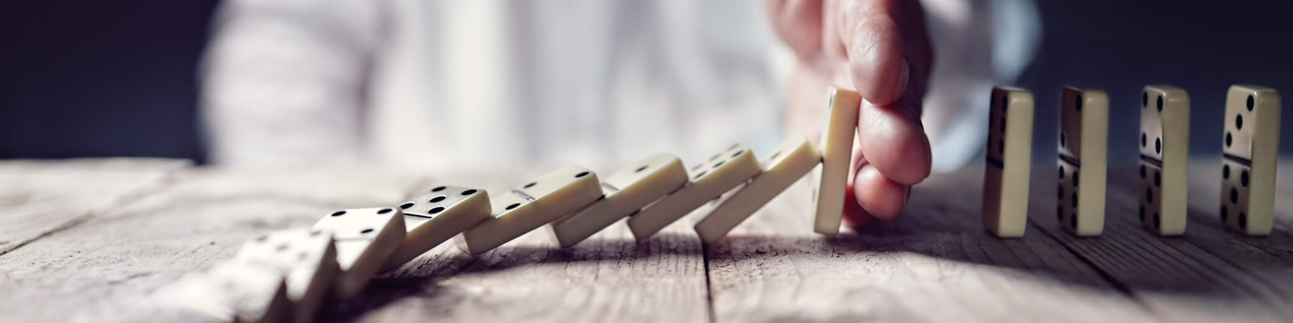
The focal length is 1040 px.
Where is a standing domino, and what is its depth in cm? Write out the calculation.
Position in the image: (1007, 162)
Endpoints: (1003, 237), (1013, 88)
Apparent span = √((1013 − 1003)² + (237 − 88)²) = 149 px
Real span ≈ 4.8 cm
Distance from the camera = focal length × real span ÷ apparent span = 1040 × 4.8 ÷ 149 = 33.5 cm
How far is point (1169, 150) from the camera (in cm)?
33.5
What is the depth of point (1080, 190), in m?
0.338
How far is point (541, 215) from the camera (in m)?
0.327
